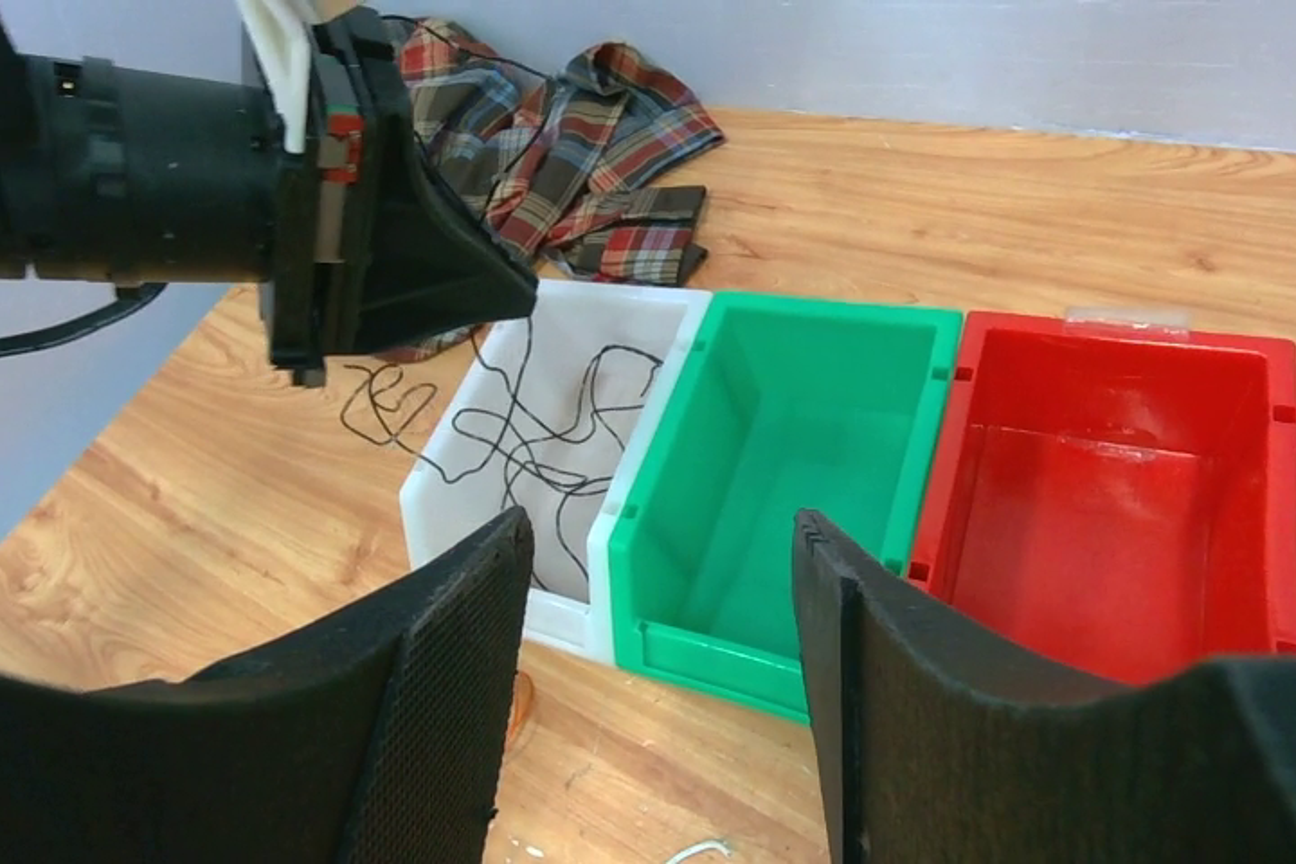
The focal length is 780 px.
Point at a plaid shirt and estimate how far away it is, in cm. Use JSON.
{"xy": [551, 148], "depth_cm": 58.8}
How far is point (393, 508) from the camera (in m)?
0.482
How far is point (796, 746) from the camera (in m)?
0.338
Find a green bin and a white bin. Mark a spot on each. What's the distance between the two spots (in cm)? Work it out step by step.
Green bin: at (800, 423), depth ≈ 42.1 cm
White bin: at (593, 315), depth ≈ 42.6 cm
Offset across the image ≈ 12.8 cm
Depth offset = 42.6 − 42.1 = 0.5 cm
Distance = √(offset across the image² + depth offset²) = √(12.8² + 0.5²) = 12.8 cm
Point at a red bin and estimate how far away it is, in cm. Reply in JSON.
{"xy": [1107, 540], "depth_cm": 34.3}
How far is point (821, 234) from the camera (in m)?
0.496
